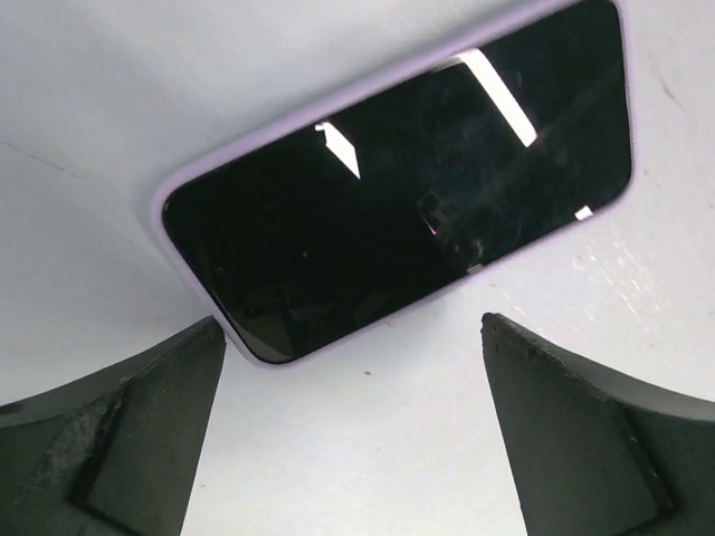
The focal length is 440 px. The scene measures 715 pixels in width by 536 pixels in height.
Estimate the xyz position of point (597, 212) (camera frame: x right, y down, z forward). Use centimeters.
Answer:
(8.8, -2.2, 16.2)

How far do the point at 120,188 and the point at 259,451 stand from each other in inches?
4.48

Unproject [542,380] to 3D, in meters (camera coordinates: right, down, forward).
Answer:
(0.042, 0.025, 0.101)

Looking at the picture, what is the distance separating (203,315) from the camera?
14.5cm

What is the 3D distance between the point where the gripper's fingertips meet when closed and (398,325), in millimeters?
23

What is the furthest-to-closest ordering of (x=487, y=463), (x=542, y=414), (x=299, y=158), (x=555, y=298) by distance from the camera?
(x=487, y=463) → (x=555, y=298) → (x=299, y=158) → (x=542, y=414)

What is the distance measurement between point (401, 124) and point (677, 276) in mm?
148

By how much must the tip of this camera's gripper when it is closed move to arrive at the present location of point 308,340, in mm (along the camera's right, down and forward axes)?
(-17, 6, 4)

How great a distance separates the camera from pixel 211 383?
0.135 m

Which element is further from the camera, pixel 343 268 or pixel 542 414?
pixel 343 268

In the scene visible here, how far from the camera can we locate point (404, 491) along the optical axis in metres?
0.208

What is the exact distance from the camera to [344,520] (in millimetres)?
207

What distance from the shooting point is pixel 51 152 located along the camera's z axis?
0.115 meters

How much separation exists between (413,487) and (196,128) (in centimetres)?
18.2

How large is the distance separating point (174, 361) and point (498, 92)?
0.119 metres

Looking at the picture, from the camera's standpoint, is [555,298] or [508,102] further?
[555,298]

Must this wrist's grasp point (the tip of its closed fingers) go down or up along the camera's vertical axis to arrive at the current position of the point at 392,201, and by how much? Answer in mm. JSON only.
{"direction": "up", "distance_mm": 40}

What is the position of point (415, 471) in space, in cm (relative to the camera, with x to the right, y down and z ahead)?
(2.5, 9.4, 20.4)

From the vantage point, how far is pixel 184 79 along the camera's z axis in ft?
0.378

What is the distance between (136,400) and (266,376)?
0.240ft

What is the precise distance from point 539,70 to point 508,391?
96mm

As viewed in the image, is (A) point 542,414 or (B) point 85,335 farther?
(B) point 85,335

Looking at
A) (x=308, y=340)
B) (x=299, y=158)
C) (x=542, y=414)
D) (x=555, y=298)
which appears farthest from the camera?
(x=555, y=298)

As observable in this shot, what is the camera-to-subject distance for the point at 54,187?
0.389ft

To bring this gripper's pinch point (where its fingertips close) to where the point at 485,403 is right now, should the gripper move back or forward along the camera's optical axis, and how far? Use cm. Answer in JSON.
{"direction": "forward", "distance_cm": 4.5}

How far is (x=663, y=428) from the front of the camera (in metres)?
0.061

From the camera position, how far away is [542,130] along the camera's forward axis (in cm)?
13.9
